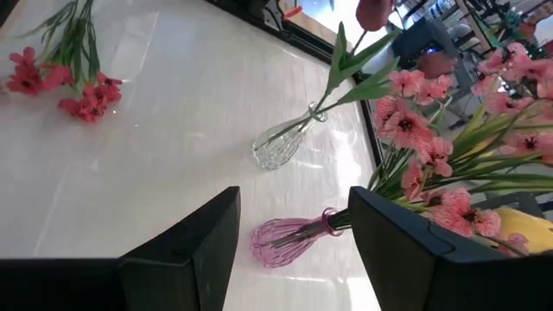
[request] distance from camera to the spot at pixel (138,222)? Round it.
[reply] about 36 centimeters
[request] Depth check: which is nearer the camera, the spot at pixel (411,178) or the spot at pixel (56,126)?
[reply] the spot at pixel (411,178)
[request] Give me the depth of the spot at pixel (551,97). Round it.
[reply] about 20 centimeters
